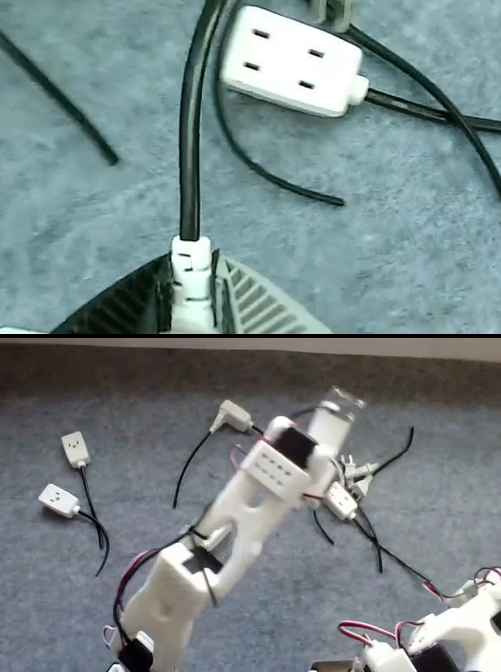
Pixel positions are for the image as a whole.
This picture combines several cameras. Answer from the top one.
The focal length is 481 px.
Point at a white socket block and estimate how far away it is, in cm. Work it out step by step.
Location: (293, 61)
Opposite edges: (228, 42), (366, 90)
Size in pixels = √((366 − 228)² + (90 − 42)²) = 146 px
Actual size ≈ 5.8 cm
Depth = focal length × actual size / size in pixels = 481 × 5.8 / 146 = 19.1 cm
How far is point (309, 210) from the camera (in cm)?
21.3
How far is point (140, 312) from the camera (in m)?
0.11
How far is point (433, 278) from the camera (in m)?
0.22
